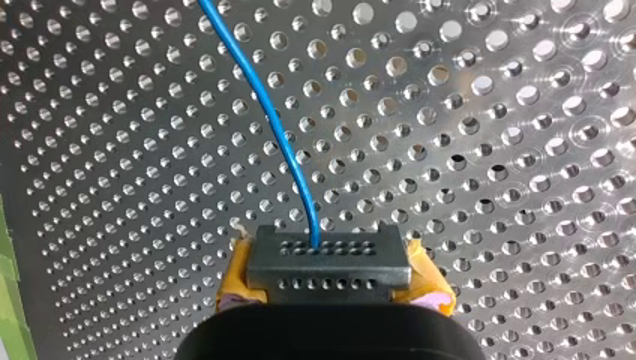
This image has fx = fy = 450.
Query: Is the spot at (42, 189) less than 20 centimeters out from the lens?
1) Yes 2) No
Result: 2
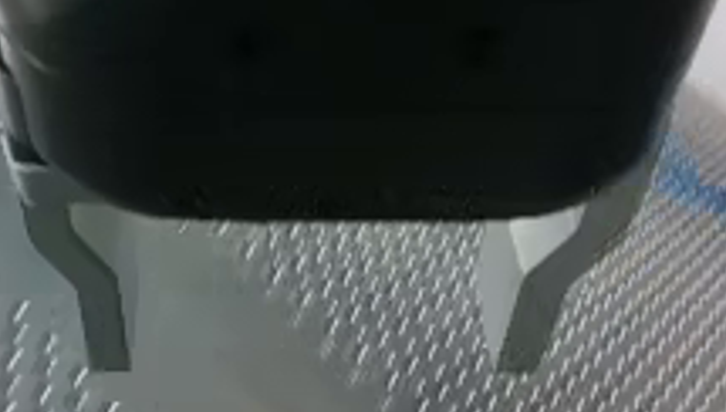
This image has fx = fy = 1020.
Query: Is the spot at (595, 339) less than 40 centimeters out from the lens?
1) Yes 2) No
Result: 2
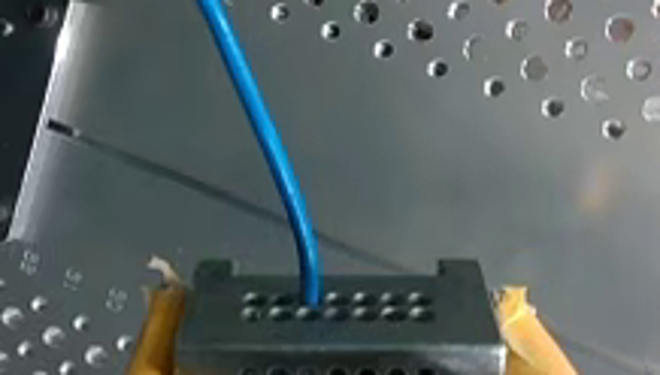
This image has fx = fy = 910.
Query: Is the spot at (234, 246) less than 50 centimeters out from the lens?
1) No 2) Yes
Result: 2
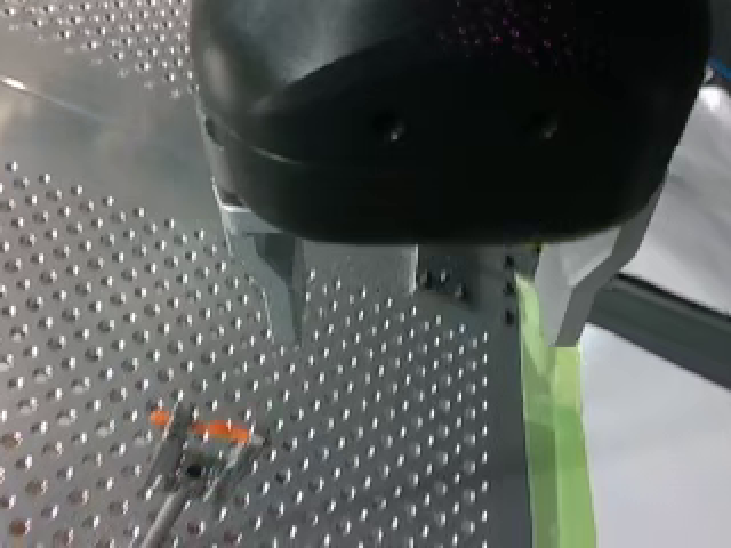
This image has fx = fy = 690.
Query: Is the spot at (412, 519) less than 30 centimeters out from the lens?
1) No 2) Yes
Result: 1
